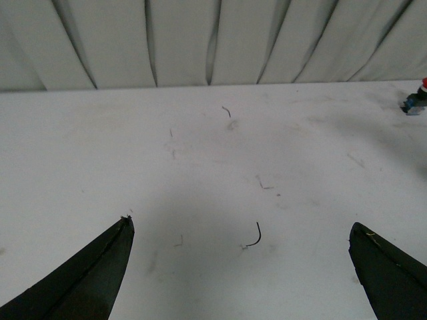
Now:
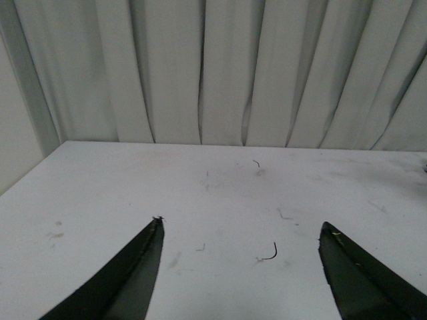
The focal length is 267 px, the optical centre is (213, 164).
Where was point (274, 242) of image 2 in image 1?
[257, 222]
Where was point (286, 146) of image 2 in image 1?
[258, 82]
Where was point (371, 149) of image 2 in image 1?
[348, 80]
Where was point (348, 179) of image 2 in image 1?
[327, 126]
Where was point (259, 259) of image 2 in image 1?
[243, 247]
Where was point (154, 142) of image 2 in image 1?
[95, 87]
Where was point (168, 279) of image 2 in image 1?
[148, 290]
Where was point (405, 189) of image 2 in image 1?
[382, 134]
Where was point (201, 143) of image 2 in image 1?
[156, 84]
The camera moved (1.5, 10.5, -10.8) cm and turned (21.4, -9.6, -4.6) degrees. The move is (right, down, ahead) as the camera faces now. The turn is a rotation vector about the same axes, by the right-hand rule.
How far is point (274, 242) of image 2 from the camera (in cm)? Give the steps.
Same point in image 1: (257, 222)
Lens distortion: small
Without the rotation = (257, 222) rotated by (-21.4, 9.6, 4.6) degrees = (307, 355)
Shift in y = 355 - 242 = 113 px
Pixels from centre = 355 - 164 = 191 px
Depth = (focal length * move down - pixels from centre * move ahead) / shift = (267 * 10.5 - 191 * (-10.8)) / 113 = (2803.5 - (-2062.8)) / 113 = 4866.3 / 113 = 43.1 cm
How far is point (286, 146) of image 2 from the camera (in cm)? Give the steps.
Same point in image 1: (258, 82)
Lens distortion: small
Without the rotation = (258, 82) rotated by (-21.4, 9.6, 4.6) degrees = (306, 189)
Shift in y = 189 - 146 = 43 px
Pixels from centre = 189 - 164 = 25 px
Depth = (focal length * move down - pixels from centre * move ahead) / shift = (267 * 10.5 - 25 * (-10.8)) / 43 = (2803.5 - (-270)) / 43 = 3073.5 / 43 = 71.5 cm
